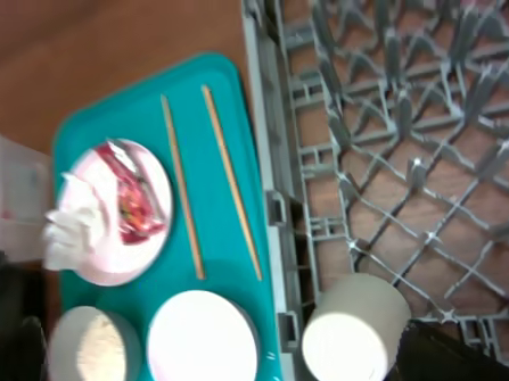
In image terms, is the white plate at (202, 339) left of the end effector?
yes

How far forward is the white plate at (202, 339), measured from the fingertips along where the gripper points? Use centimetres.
22.5 centimetres

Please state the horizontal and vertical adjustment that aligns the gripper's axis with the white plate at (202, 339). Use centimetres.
left: 2.0 centimetres, down: 22.4 centimetres

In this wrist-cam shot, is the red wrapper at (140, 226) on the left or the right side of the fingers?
left

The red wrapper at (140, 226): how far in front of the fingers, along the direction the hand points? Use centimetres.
32.5 centimetres

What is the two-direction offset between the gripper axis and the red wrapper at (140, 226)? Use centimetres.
left: 9.9 centimetres, down: 14.2 centimetres

